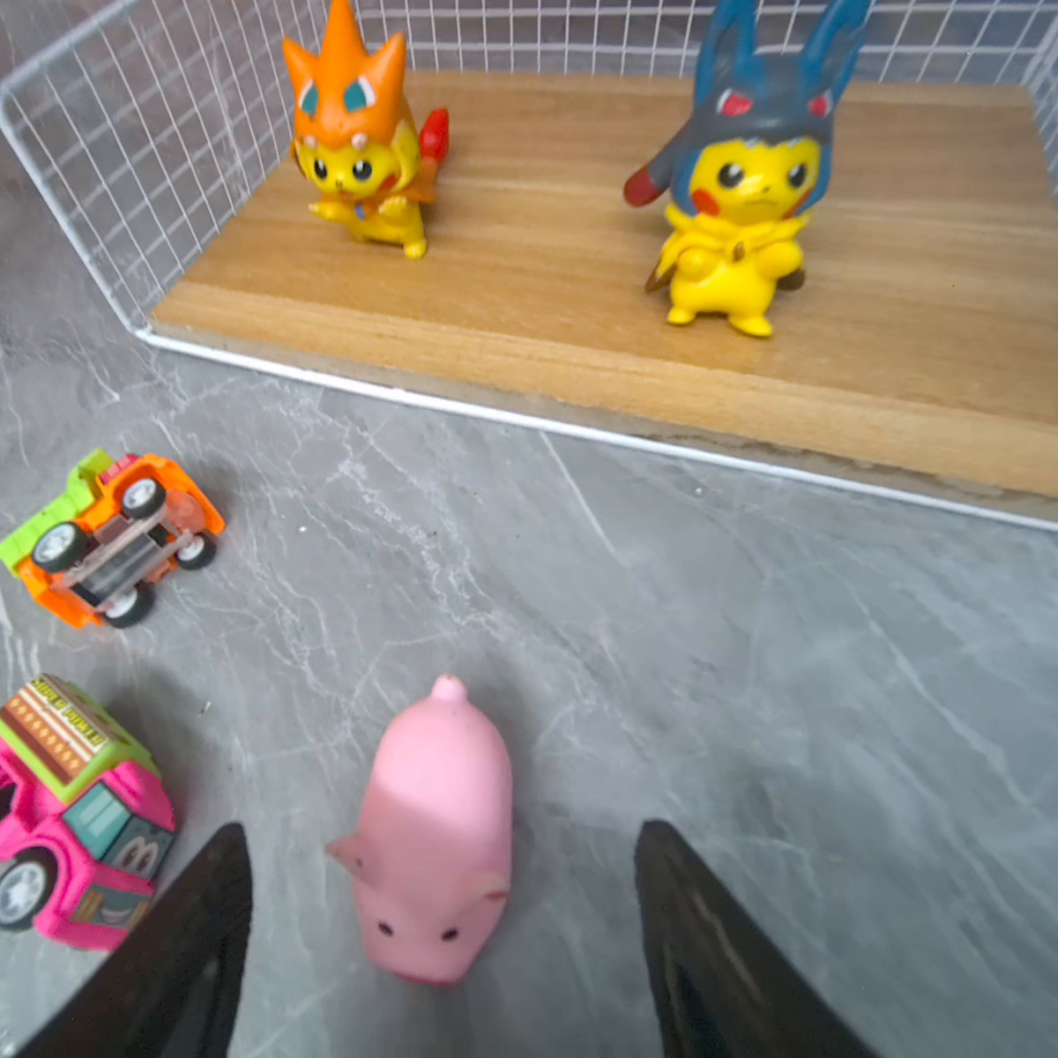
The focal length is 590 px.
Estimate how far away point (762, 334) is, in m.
0.17
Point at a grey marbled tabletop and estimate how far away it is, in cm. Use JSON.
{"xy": [806, 733], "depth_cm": 13.1}
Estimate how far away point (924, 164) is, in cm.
20.8
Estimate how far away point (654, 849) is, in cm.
8.6
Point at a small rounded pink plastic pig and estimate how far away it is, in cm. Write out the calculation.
Position in the image: (435, 795)
Edge pixels: (363, 795), (511, 868)
Size in the image = √((511 - 363)² + (868 - 795)²) = 165 px
Actual size ≈ 3.0 cm
Distance from the camera = focal length · actual size / size in the image = 590 · 3.0 / 165 = 10.7 cm
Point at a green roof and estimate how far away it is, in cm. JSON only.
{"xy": [69, 734], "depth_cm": 12.8}
